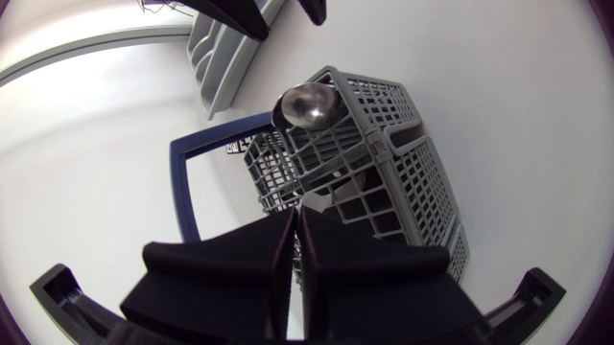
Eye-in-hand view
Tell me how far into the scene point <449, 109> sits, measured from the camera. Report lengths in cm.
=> about 16.9 centimeters
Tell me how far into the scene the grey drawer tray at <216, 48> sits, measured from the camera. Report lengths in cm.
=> about 39.0 centimeters
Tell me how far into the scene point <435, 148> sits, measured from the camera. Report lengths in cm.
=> about 18.6 centimeters
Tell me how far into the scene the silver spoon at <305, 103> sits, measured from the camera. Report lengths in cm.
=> about 12.0 centimeters
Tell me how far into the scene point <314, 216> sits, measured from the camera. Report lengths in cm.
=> about 8.5 centimeters
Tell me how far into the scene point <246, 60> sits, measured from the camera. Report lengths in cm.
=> about 37.7 centimeters
